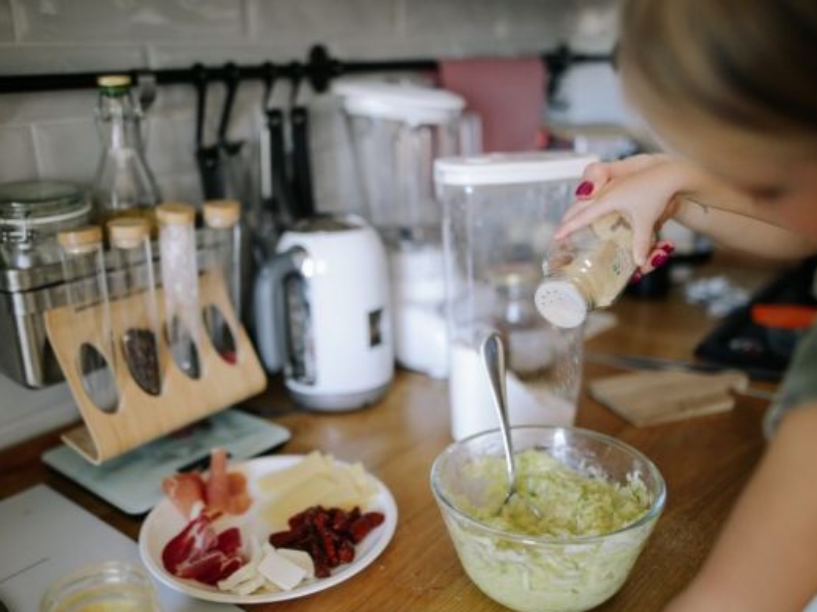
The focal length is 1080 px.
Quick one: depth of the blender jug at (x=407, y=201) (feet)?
~4.6 feet

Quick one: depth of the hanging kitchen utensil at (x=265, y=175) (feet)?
~4.2 feet

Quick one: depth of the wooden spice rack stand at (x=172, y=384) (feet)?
~3.6 feet

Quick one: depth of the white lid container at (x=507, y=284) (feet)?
~4.1 feet

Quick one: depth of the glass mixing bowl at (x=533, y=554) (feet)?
~2.8 feet

